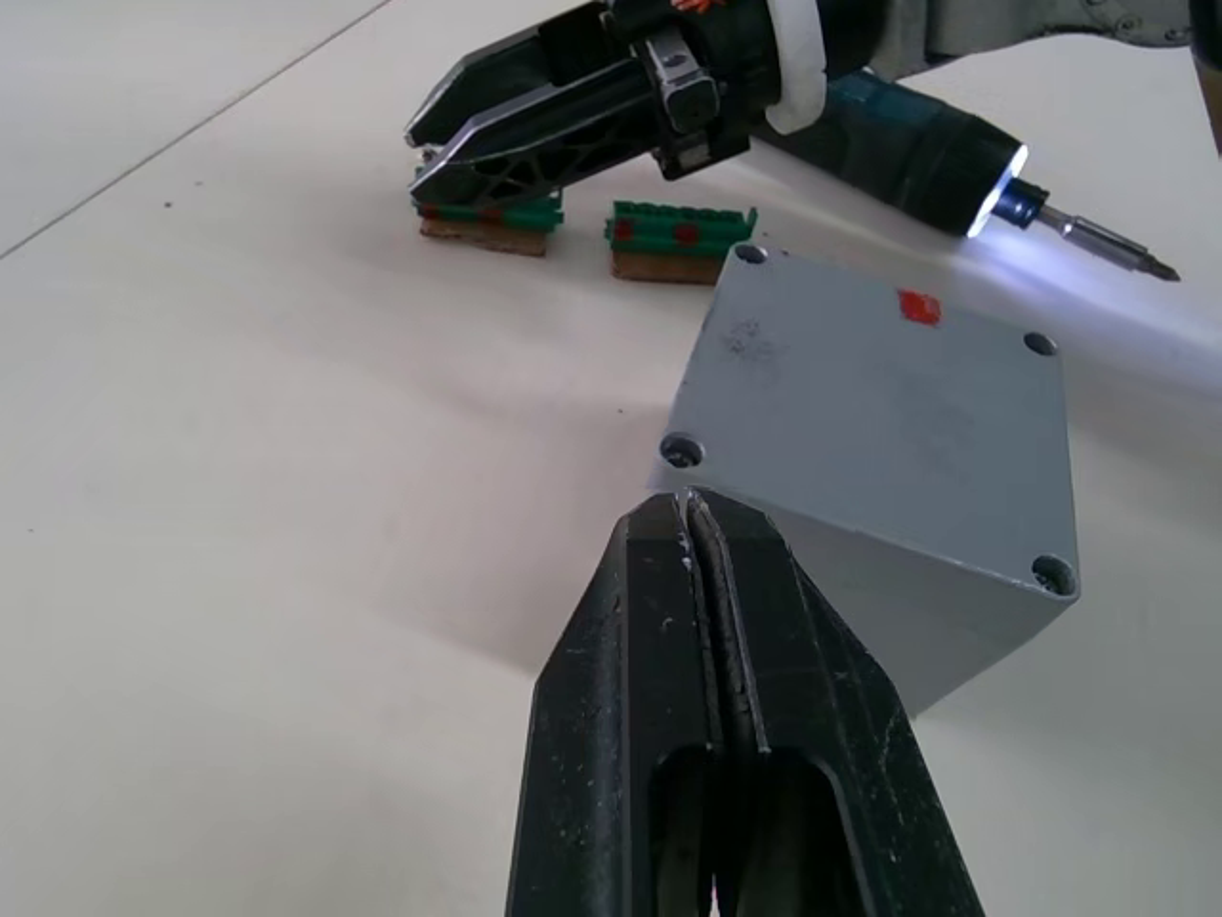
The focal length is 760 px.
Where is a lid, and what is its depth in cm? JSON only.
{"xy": [883, 405], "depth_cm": 14.5}
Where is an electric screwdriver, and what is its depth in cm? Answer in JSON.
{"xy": [936, 170], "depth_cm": 27.4}
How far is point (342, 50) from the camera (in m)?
0.319
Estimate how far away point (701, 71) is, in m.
0.184
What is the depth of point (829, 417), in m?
0.142
